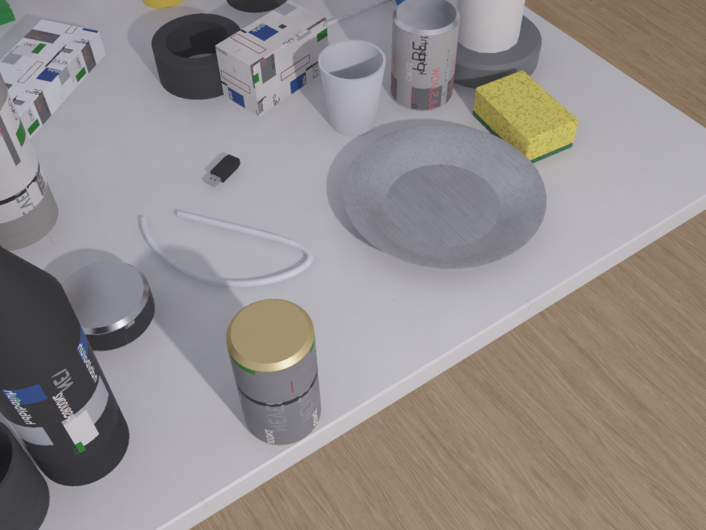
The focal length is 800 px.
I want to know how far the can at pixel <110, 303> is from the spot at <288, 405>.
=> About 21.2 cm
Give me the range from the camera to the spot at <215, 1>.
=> About 109.6 cm
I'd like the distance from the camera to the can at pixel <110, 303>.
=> About 72.2 cm
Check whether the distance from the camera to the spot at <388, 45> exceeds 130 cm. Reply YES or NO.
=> NO
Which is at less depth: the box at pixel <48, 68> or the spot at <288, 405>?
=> The spot at <288, 405>
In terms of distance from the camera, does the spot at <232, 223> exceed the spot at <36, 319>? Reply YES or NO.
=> YES
